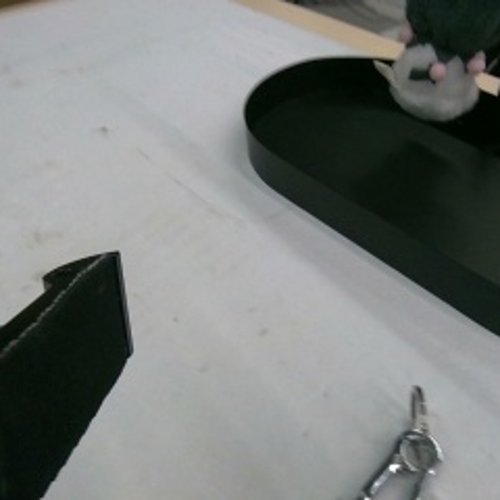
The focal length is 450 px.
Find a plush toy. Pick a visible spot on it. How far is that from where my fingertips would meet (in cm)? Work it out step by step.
Where the fingertips would meet: at (329, 284), depth ≈ 11.2 cm
Plush toy: at (451, 28), depth ≈ 25.4 cm
Forward = object depth - fingertip depth = 25.4 - 11.2 = 14.2 cm
Right of the fingertips ≈ 8.0 cm
Down from the fingertips ≈ -13.4 cm
Straight-line distance = sqrt(forward^2 + right^2 + down^2) = sqrt(14.2^2 + 8.0^2 + (-13.4)^2) = 21.1 cm
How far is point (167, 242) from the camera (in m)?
0.263
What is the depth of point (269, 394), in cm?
19.9
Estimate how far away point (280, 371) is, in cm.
20.6
